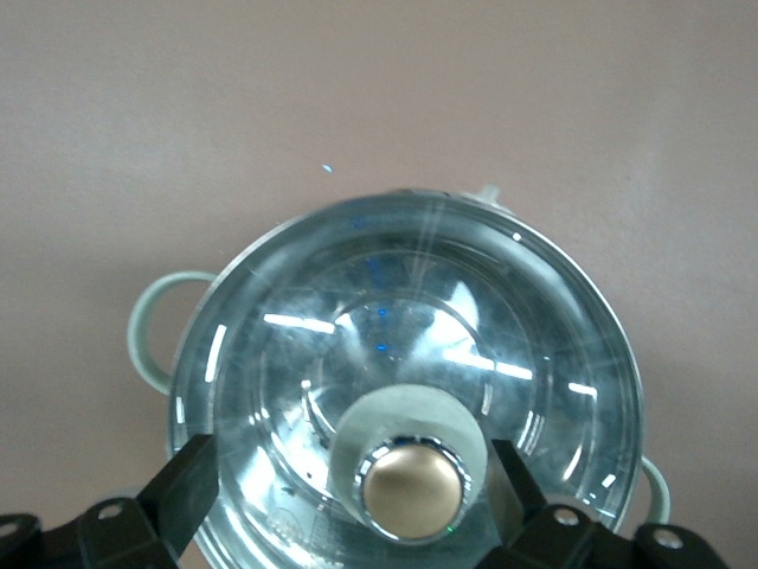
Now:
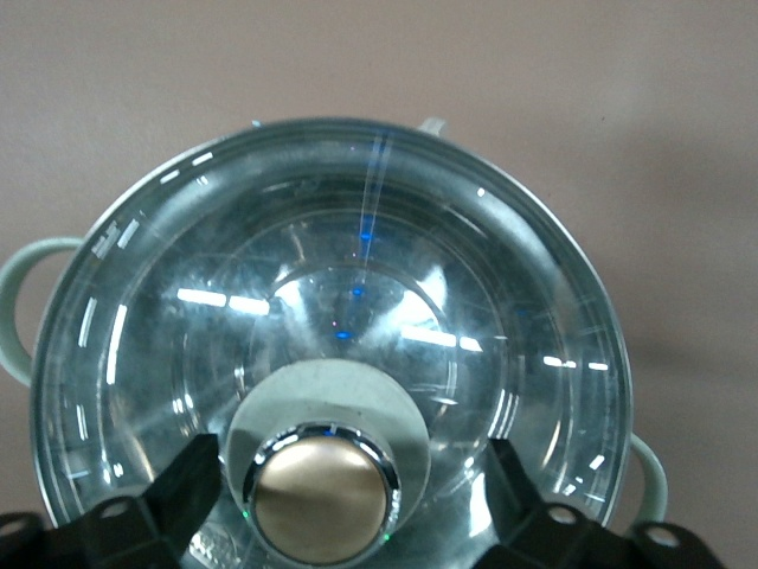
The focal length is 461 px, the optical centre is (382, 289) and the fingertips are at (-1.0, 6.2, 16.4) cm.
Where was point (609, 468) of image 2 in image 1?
[621, 485]
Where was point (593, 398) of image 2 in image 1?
[611, 424]
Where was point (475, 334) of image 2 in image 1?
[509, 360]
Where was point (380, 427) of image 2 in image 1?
[451, 438]
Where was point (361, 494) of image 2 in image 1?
[442, 488]
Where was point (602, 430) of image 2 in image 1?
[618, 452]
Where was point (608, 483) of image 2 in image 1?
[620, 498]
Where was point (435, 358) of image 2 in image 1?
[475, 379]
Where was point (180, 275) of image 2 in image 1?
[269, 304]
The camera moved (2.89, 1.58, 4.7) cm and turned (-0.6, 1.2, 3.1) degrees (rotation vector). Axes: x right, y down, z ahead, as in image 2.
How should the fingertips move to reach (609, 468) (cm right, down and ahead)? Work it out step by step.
In image 1: (621, 485)
Lens distortion: small
Without the rotation = (621, 485) rotated by (0.6, -1.2, -3.1) degrees = (618, 465)
Disparity in x = 618 - 609 = 9 px, too small to triangulate
Depth: about 18.0 cm
Right of the camera: about 9.0 cm
Down from the camera: about 7.1 cm
Offset = (right, down, depth) - fingertips = (9.0, 7.1, 18.0) - (-1.0, 6.2, 16.4) = (10.0, 0.9, 1.6) cm
Between the fingers? no
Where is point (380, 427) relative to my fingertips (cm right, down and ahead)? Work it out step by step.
In image 1: (451, 438)
Lens distortion: small
Without the rotation = (451, 438) rotated by (0.6, -1.2, -3.1) degrees = (449, 429)
Disparity in x = 449 - 380 = 69 px
Pixels from centre = 449 - 382 = 67 px
Depth = (focal length * move right - pixels from centre * move ahead) / disparity = (461 * 2.89 - 67 * 4.7) / 69 = (1332.29 - 314.9) / 69 = 1017.39 / 69 = 14.7 cm
Right of the camera = (x - centre x) * depth / focal length = (380 - 382) * 14.7 / 461 = -0.1 cm
Down from the camera = (y - centre y) * depth / focal length = (427 - 289) * 14.7 / 461 = 4.4 cm
Offset = (right, down, depth) - fingertips = (-0.1, 4.4, 14.7) - (-1.0, 6.2, 16.4) = (0.9, -1.8, -1.7) cm
Between the fingers? no
